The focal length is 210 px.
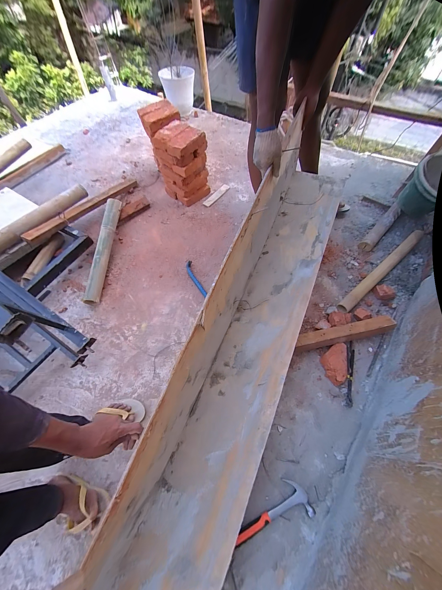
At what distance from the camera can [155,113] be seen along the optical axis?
1.118 m

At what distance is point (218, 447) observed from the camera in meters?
0.629

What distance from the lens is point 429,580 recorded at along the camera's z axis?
0.296m

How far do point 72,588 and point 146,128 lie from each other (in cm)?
156.9

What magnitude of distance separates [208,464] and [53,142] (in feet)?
6.857

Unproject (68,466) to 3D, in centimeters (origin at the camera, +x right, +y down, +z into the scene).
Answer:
(-52.6, 59.3, 71.4)

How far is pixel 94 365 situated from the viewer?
0.881 metres

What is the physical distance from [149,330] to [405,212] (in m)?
1.347

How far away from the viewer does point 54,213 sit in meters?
1.044

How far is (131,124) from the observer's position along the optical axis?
1662mm

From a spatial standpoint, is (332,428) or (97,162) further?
(97,162)

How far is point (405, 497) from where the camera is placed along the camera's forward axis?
40.1 centimetres

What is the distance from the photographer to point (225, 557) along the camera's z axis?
0.507 meters

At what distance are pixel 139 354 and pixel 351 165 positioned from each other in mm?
1792

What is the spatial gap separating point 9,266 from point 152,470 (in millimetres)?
1137

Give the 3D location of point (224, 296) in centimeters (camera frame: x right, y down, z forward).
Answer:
(1.3, 0.7, 62.8)

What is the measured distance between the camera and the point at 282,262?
0.864 meters

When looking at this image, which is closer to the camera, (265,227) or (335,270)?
(265,227)

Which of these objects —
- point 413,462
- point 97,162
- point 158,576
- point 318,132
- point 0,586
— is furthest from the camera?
point 97,162

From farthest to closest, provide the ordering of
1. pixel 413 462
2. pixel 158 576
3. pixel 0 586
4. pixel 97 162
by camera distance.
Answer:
pixel 97 162 > pixel 0 586 > pixel 158 576 > pixel 413 462

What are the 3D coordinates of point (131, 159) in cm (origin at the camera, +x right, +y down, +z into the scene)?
(-66.1, -99.4, 157.8)

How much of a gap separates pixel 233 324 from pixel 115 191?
108.0 cm

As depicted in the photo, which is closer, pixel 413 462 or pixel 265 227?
pixel 413 462
